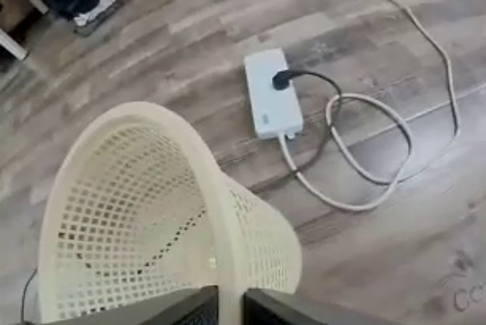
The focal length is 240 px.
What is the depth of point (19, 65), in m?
1.172
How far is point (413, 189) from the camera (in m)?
0.341
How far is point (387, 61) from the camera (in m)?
0.446
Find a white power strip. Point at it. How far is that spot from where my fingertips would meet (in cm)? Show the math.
Where the fingertips would meet: at (215, 280), depth: about 10.7 cm
White power strip: at (277, 113), depth: about 44.1 cm
Forward = object depth - fingertip depth = 44.1 - 10.7 = 33.4 cm
Right of the fingertips: about 9.8 cm
Down from the fingertips: about -15.9 cm
Total distance = sqrt(forward^2 + right^2 + down^2) = sqrt(33.4^2 + 9.8^2 + (-15.9)^2) = 38.3 cm
